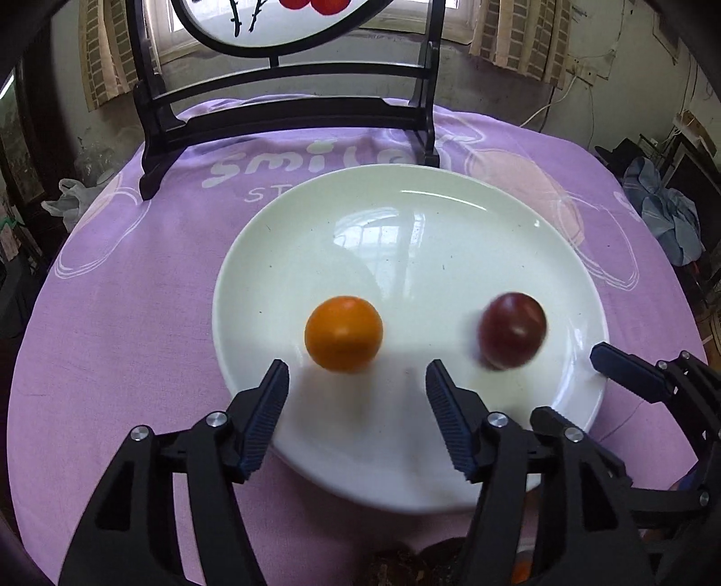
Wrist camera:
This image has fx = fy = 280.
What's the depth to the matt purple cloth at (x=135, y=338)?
0.155 m
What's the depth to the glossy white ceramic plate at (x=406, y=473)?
0.112 m
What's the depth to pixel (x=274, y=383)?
0.099 m
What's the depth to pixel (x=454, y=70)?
0.640 m
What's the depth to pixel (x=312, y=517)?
0.111 m
